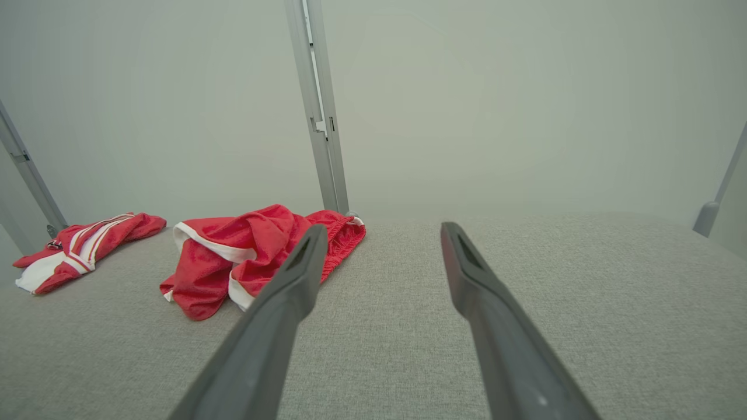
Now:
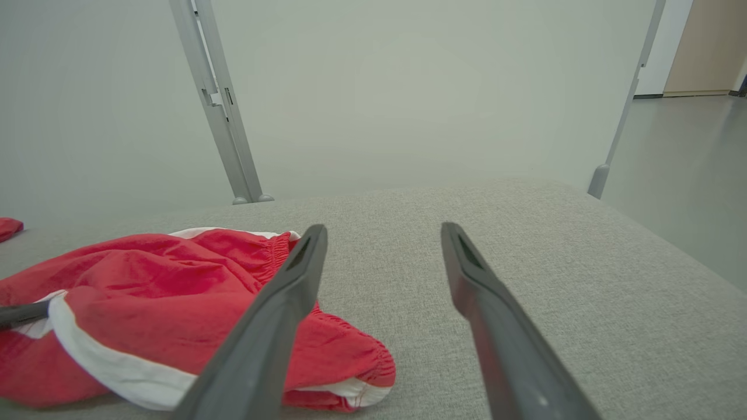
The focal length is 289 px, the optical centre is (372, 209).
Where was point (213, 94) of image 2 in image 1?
[319, 122]
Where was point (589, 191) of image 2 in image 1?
[695, 228]
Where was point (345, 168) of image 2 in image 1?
[427, 191]
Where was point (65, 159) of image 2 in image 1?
[193, 169]
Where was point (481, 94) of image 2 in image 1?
[574, 125]
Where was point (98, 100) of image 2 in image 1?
[226, 122]
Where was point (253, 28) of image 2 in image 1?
[359, 64]
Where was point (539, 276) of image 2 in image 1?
[654, 315]
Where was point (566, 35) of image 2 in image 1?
[672, 66]
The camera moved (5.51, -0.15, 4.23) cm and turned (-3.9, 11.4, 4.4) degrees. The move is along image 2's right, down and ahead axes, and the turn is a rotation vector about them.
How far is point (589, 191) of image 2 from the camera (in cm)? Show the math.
Same point in image 1: (695, 228)
Lens distortion: too large to triangulate
Estimated depth: about 82.4 cm
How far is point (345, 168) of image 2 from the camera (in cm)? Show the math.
Same point in image 1: (427, 191)
Lens distortion: small
Without the rotation = (427, 191) rotated by (3.9, -11.4, -4.4) degrees = (367, 170)
Parallax in x = 367 - 345 = 22 px
Pixels from centre = 367 - 372 = -5 px
Depth = (focal length * move right - pixels from centre * move ahead) / parallax = (289 * 5.51 - (-5) * 4.23) / 22 = (1592.39 - (-21.15)) / 22 = 1613.54 / 22 = 73.3 cm
